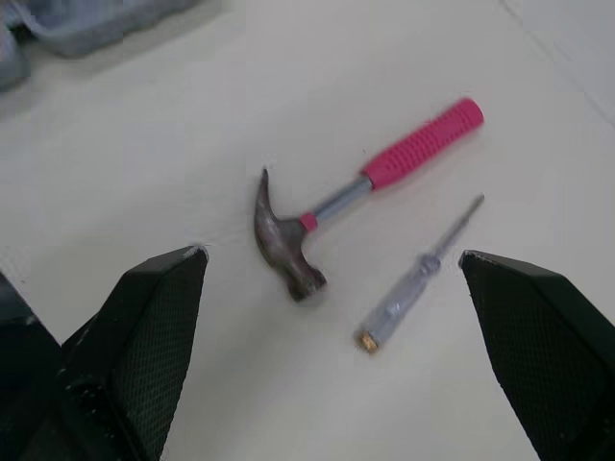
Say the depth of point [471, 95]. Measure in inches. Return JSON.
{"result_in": 10.6}
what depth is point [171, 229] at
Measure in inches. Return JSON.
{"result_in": 8.1}
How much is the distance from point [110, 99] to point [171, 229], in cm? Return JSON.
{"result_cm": 8.2}
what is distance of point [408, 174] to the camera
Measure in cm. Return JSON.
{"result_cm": 23.3}
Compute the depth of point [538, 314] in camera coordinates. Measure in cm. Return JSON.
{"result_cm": 7.0}
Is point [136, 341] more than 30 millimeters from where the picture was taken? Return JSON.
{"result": true}
